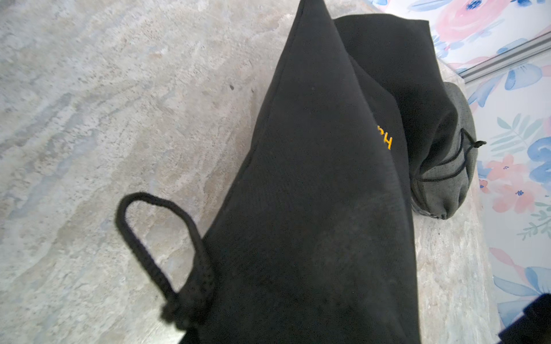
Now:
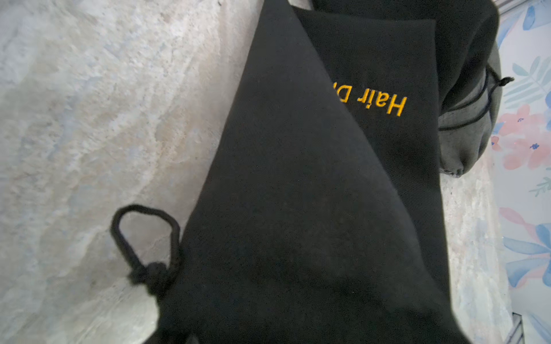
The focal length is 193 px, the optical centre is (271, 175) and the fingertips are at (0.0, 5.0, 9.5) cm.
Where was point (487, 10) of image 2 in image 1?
[447, 108]
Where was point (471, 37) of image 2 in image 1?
[437, 125]
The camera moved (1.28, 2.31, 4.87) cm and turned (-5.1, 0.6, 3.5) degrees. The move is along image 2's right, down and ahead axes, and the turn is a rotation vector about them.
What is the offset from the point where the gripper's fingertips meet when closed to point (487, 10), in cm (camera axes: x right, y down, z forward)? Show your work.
Same point in image 1: (447, 108)
Lens distortion: small
Without the rotation = (447, 108) rotated by (5.1, -0.6, -3.5) degrees = (445, 78)
Shift in y = 78 − 10 = 68 px
Pixels from centre = 78 − 175 = -97 px
Depth = (focal length × move down − pixels from centre × move ahead) ÷ shift = (193 × 2.31 − (-97) × 4.87) ÷ 68 = (445.83 − (-472.39)) ÷ 68 = 918.22 ÷ 68 = 13.5 cm
Right of the camera ≈ 15.1 cm
Down from the camera ≈ -10.8 cm
From the fingertips = (right, down, depth) − fingertips = (15.1, -10.8, 13.5) − (0.0, 5.0, 9.5) = (15.1, -15.8, 4.0) cm
Is that point where the fingertips would close? no
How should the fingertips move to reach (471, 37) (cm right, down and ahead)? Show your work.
Same point in image 1: (437, 125)
Lens distortion: small, but non-square pixels can throw off triangulation
Depth by eye ≈ 14.5 cm
Right of the camera ≈ 15.1 cm
Down from the camera ≈ -9.7 cm
From the fingertips = (right, down, depth) − fingertips = (15.1, -9.7, 14.5) − (0.0, 5.0, 9.5) = (15.1, -14.7, 5.0) cm
Is that point where the fingertips would close? no
